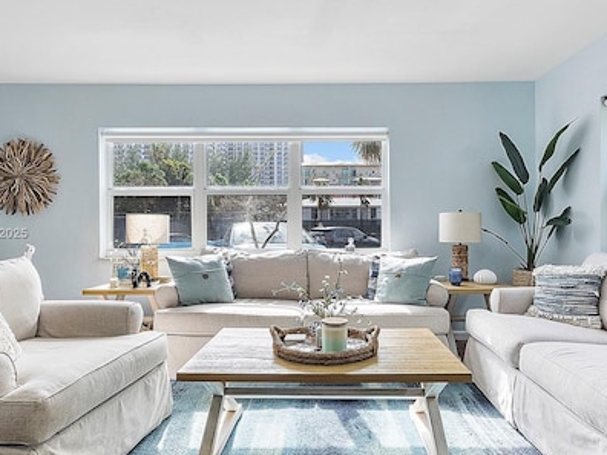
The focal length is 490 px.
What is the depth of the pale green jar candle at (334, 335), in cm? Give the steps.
Edges: (334, 316), (334, 352)
Real size ≈ 16.2 cm
Size in pixels = 352 - 316 = 36 px
Depth = focal length × real size / size in pixels = 490 × 16.2 / 36 = 220.5 cm
